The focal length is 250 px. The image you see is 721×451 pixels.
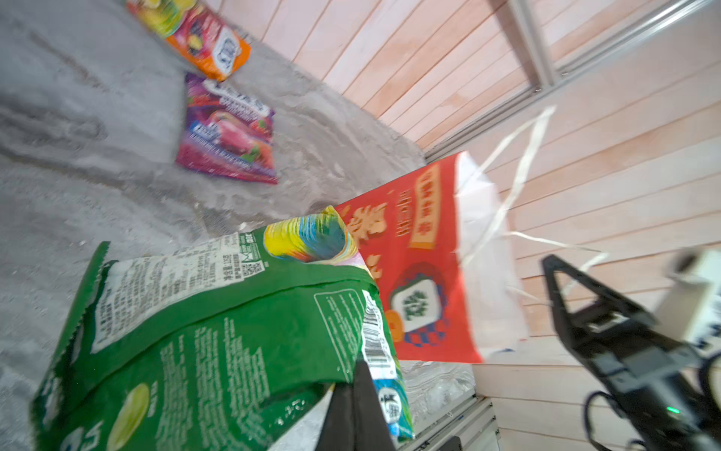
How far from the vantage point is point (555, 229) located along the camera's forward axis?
0.658m

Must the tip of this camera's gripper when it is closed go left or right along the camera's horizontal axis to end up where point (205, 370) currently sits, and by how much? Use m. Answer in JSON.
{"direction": "left", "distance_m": 0.053}

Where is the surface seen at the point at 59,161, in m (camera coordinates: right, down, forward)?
(-0.297, -0.068, 0.256)

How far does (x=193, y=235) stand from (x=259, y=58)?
35.7cm

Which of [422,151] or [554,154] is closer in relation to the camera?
[554,154]

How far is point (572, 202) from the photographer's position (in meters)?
0.639

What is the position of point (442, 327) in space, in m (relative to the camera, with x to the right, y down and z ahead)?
(0.069, 0.069, 0.197)

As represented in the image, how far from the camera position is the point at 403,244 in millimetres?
252

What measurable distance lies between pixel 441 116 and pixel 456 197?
0.644m

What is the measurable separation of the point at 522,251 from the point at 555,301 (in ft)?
1.721

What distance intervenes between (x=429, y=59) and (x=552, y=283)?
0.549 meters

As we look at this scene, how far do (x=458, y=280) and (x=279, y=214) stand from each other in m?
0.304

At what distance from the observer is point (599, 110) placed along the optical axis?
618mm

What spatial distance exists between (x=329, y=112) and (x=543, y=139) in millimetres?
591

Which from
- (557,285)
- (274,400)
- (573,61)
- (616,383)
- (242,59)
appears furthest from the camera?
(573,61)

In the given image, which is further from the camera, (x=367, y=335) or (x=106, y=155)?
(x=106, y=155)

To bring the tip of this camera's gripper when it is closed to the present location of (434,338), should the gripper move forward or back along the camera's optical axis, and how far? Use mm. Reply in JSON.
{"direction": "forward", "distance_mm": 107}

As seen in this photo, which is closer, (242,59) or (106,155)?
(106,155)

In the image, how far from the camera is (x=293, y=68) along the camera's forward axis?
541mm

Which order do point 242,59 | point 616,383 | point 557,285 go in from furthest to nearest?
point 242,59
point 557,285
point 616,383

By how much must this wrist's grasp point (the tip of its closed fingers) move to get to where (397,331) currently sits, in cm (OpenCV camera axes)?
(4.0, 3.1, 13.1)

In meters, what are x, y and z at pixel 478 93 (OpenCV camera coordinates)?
(0.353, -0.367, 0.711)

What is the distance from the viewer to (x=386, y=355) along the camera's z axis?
0.326ft

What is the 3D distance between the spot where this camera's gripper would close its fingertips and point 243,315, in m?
0.049

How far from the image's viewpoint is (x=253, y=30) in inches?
19.05

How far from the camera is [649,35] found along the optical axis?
0.563m

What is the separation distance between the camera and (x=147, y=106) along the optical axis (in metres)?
0.327
